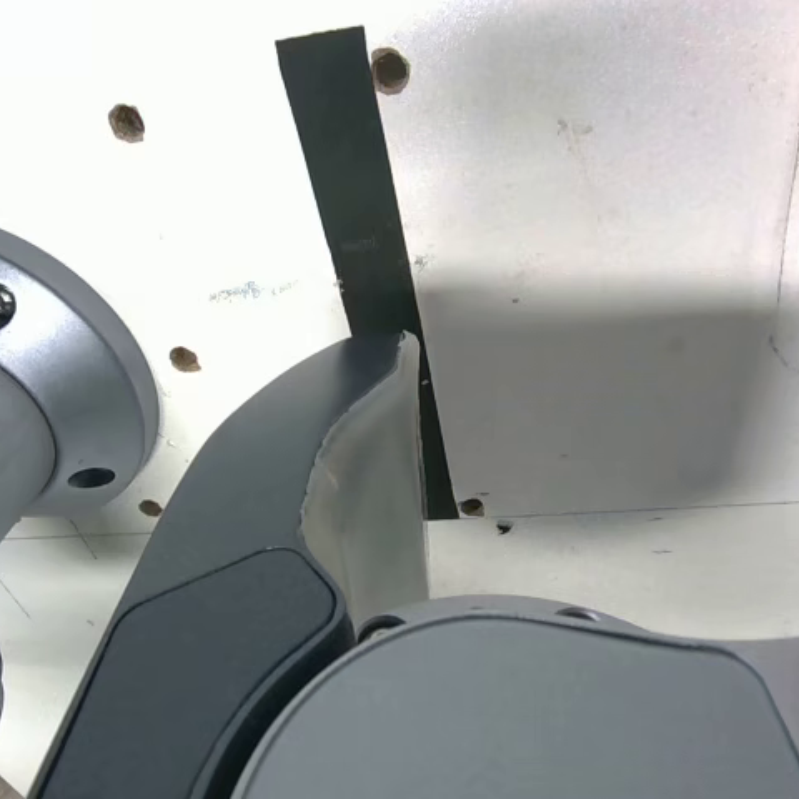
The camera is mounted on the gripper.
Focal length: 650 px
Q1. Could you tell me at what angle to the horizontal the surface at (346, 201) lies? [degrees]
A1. 0

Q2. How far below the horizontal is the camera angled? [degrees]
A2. 53

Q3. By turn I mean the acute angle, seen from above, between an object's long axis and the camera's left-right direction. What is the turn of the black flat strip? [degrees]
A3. 78

